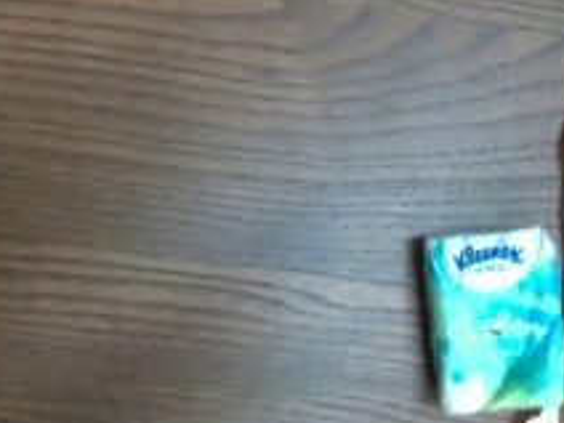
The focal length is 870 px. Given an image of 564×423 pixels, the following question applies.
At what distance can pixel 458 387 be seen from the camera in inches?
14.01

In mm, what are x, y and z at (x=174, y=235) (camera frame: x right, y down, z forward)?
(-46, 11, 375)

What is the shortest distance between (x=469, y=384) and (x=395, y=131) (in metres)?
0.116

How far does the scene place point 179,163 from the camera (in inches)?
14.86

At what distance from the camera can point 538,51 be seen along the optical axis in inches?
15.56

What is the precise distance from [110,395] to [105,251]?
0.061 metres

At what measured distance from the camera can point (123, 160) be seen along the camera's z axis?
37.5 centimetres

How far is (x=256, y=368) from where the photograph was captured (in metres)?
0.375

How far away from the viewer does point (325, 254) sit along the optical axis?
38.1cm

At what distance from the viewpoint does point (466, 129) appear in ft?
1.279

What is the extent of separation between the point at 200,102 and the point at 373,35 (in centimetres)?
8.3

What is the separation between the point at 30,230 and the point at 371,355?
156mm

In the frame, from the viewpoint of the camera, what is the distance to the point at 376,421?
1.241ft

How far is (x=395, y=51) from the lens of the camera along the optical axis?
389 mm

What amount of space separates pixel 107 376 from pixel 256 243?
85 millimetres

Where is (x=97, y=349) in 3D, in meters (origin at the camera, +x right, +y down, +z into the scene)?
(-0.078, 0.059, 0.369)

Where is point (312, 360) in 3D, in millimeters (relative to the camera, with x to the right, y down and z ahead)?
(14, 65, 377)

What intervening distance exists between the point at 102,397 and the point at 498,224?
0.624 feet
